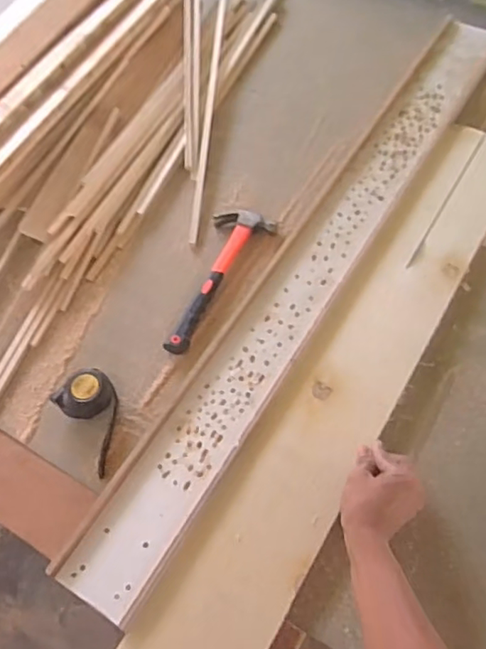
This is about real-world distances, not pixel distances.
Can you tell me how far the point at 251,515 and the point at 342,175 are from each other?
547mm

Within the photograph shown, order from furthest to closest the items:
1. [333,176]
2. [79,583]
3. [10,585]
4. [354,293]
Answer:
[10,585] > [333,176] > [354,293] > [79,583]

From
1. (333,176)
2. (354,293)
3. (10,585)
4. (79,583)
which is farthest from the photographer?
(10,585)

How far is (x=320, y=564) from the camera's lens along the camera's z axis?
1.997 ft

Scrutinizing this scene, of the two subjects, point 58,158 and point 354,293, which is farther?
point 58,158

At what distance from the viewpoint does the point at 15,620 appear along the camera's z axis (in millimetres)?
1284

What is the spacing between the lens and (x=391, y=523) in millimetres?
584

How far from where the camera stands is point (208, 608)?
0.582 metres

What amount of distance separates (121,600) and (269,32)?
3.327ft

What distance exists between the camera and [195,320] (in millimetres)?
777

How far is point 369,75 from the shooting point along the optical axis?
101.1 cm

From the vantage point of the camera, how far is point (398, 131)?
0.938m

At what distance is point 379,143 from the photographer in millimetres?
927

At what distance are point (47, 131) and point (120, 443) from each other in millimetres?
531

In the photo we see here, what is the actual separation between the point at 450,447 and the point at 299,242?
355mm

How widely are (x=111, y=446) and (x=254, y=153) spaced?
54.8cm

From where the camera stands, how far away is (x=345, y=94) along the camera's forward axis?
0.997 metres

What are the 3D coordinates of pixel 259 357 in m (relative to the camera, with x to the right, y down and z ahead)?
(0.022, 0.045, 0.739)

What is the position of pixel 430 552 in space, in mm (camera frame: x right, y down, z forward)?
(213, 258, 618)

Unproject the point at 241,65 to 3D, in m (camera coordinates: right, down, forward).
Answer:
(-0.002, -0.475, 1.053)

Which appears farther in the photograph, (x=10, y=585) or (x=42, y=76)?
(x=10, y=585)

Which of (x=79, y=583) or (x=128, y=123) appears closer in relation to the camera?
(x=79, y=583)

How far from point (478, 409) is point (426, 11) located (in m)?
0.799
